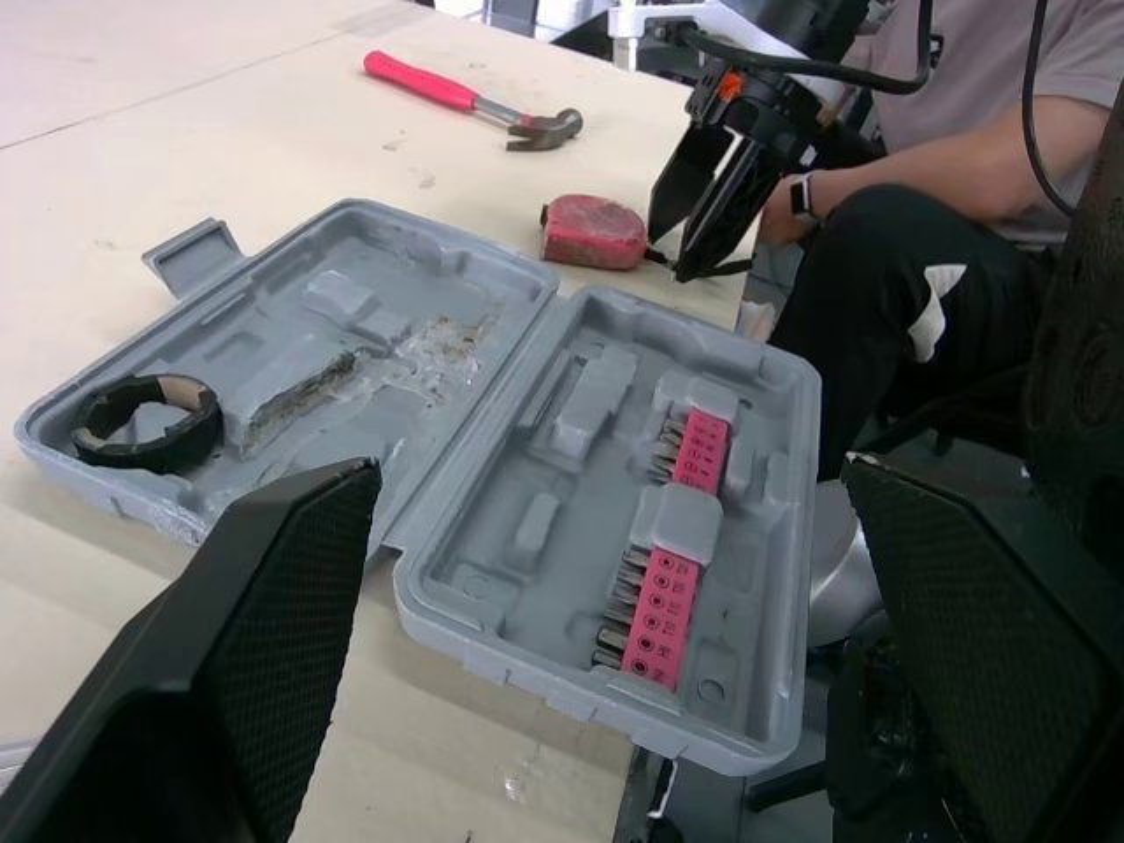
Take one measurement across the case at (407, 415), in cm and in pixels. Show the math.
Actual size ≈ 24.9 cm
Edges: (170, 312), (806, 590)
Apparent size = sqrt((806 - 170)^2 + (590 - 312)^2) = 694 px
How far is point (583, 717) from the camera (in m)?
0.19
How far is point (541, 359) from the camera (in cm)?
28.6
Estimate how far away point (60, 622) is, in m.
0.19
